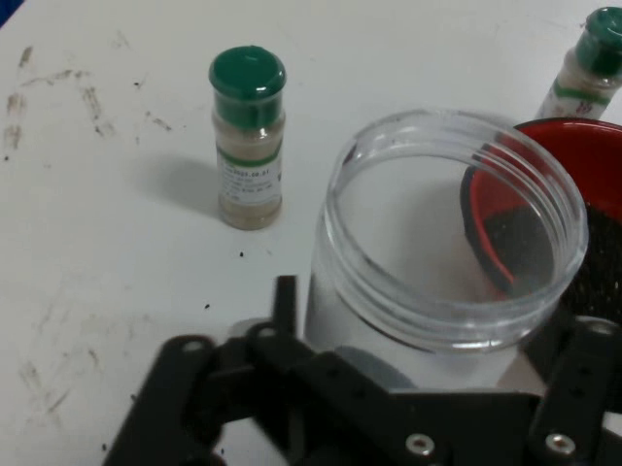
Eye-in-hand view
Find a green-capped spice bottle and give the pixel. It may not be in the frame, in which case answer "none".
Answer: (x=248, y=136)
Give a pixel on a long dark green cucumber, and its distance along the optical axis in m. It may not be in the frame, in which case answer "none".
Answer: none
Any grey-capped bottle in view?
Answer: Nope
